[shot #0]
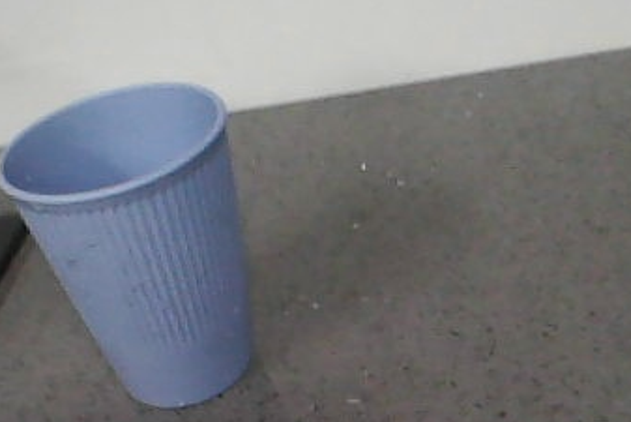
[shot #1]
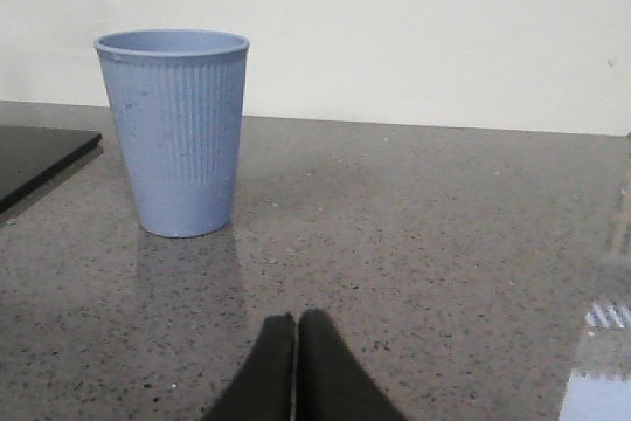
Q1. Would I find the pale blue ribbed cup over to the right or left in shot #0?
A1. left

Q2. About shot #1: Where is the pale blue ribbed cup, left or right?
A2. left

